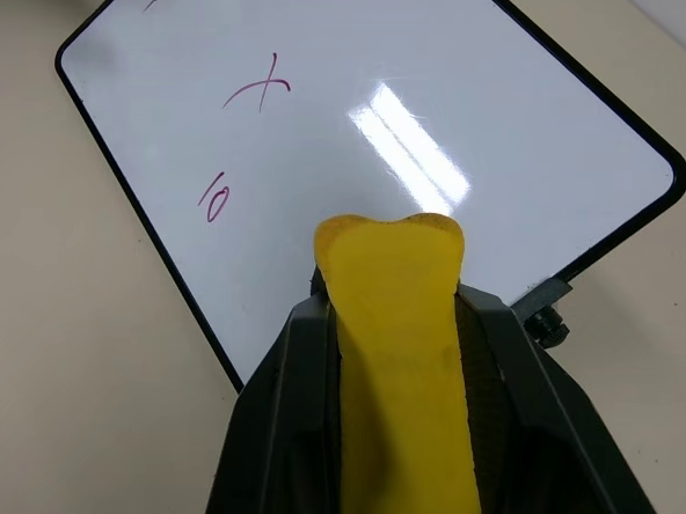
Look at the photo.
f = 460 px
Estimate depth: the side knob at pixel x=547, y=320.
approx. 15.3 cm
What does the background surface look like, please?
A plain beige surface
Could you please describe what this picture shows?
A yellow piece between dark gripper parts is in front of a black-edged whiteboard with a few reddish-purple pen marks and a bright light reflection, against a plain beige background.
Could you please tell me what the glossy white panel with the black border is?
A whiteboard
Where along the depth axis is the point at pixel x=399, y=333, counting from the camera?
approx. 8.4 cm
